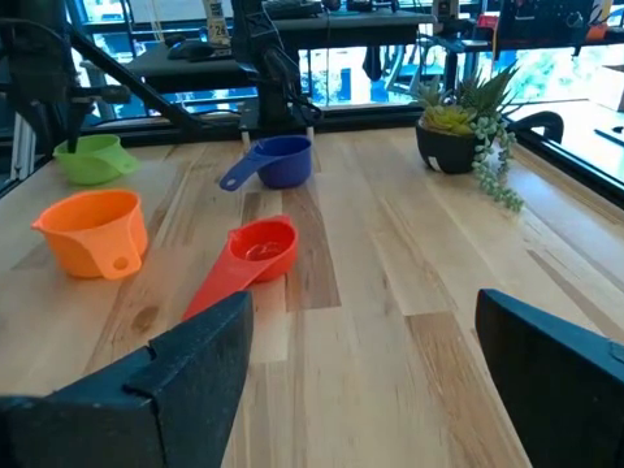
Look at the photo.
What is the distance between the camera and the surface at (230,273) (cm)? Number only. 33.7
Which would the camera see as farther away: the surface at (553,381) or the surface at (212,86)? surface at (212,86)
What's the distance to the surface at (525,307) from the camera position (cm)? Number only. 9.0
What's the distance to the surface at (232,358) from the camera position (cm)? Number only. 9.0
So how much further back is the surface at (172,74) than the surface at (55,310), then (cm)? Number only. 67.8
